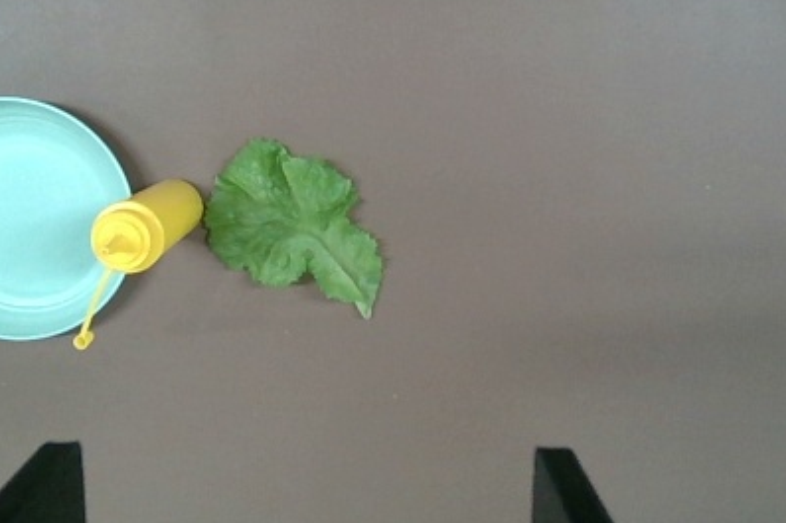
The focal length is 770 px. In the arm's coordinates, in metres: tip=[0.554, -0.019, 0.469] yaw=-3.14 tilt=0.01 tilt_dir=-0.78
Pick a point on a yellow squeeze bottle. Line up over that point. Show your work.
Yellow squeeze bottle: at (139, 227)
Where the gripper would land: (353, 200)
Error right in the image ≈ -0.133 m
Error up in the image ≈ 0.001 m
Image right, in the arm's axes = (cos(yaw), sin(yaw)) = (cos(-3.14), sin(-3.14)) = (-1.000, -0.002)
Image up, in the arm's axes = (-sin(yaw), cos(yaw)) = (0.002, -1.000)
Move = error right × image right + error up × image up = -0.133 × (-1.000, -0.002) + 0.001 × (0.002, -1.000) = (0.133, -0.001) m
Target = tip + move = (0.554, -0.019) + (0.133, -0.001) = (0.687, -0.020) m
Distance to move = √(0.133² + (-0.001)²) = 0.133 m
Lined up before moving (within 0.02 m)? 0.133 ≥ 0.02, so no
